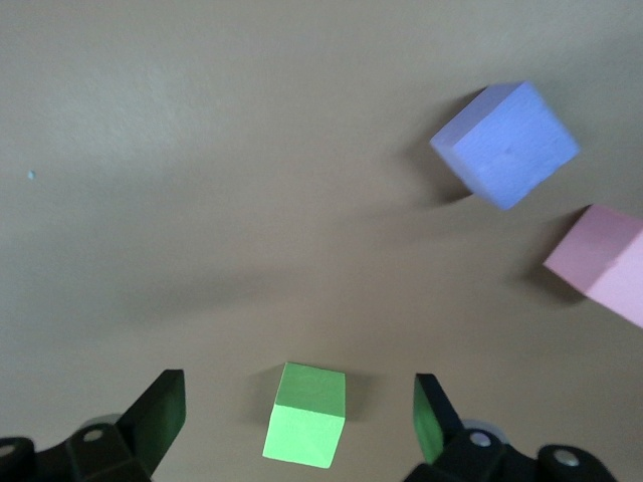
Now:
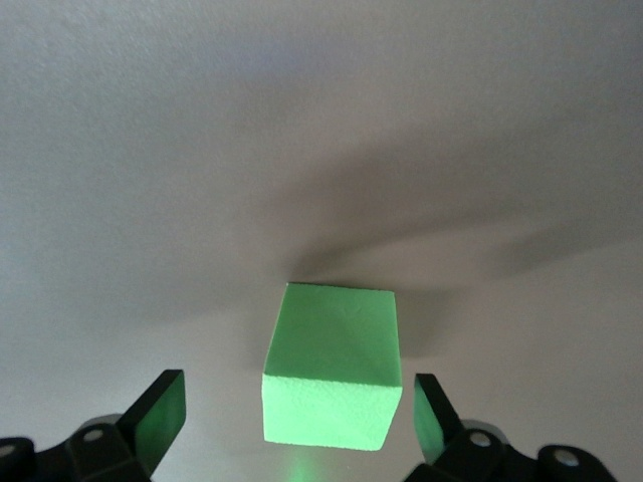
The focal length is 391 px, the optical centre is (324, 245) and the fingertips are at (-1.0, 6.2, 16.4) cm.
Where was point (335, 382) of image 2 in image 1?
[311, 411]
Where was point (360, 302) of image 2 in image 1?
[326, 376]
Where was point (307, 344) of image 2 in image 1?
[297, 393]
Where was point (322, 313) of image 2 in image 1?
[305, 379]
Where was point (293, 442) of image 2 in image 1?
[279, 458]
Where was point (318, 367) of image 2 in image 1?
[303, 403]
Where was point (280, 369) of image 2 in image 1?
[283, 401]
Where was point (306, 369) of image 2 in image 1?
[297, 403]
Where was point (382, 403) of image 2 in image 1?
[333, 428]
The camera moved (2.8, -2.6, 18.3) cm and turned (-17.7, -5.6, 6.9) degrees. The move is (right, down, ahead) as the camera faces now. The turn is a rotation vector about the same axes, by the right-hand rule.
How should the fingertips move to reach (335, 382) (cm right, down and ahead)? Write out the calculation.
Same point in image 1: (311, 411)
Lens distortion: small
Without the rotation = (311, 411) rotated by (17.7, 5.6, -6.9) degrees = (361, 280)
Shift in y = 280 - 382 = -102 px
Pixels from centre = 280 - 245 = 35 px
Depth = (focal length · move down - pixels from centre · move ahead) / shift = (391 · (-2.6) - 35 · 18.3) / (-102) = (-1016.6 - 640.5) / (-102) = -1657.1 / (-102) = 16.2 cm
Right of the camera = (x - centre x) · depth / focal length = (335 - 324) · 16.2 / 391 = 0.5 cm
Down from the camera = (y - centre y) · depth / focal length = (382 - 245) · 16.2 / 391 = 5.7 cm
From the fingertips = (right, down, depth) - fingertips = (0.5, 5.7, 16.2) - (-1.0, 6.2, 16.4) = (1.5, -0.5, -0.2) cm
Would the fingertips close on that exact spot? yes
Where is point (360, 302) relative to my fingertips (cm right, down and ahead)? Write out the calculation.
Same point in image 1: (326, 376)
Lens distortion: small
Without the rotation = (326, 376) rotated by (17.7, 5.6, -6.9) degrees = (371, 248)
Shift in y = 248 - 302 = -54 px
Pixels from centre = 248 - 245 = 3 px
Depth = (focal length · move down - pixels from centre · move ahead) / shift = (391 · (-2.6) - 3 · 18.3) / (-54) = (-1016.6 - 54.9) / (-54) = -1071.5 / (-54) = 19.8 cm
Right of the camera = (x - centre x) · depth / focal length = (360 - 324) · 19.8 / 391 = 1.8 cm
Down from the camera = (y - centre y) · depth / focal length = (302 - 245) · 19.8 / 391 = 2.9 cm
From the fingertips = (right, down, depth) - fingertips = (1.8, 2.9, 19.8) - (-1.0, 6.2, 16.4) = (2.8, -3.3, 3.4) cm
Would the fingertips close on that exact spot? no
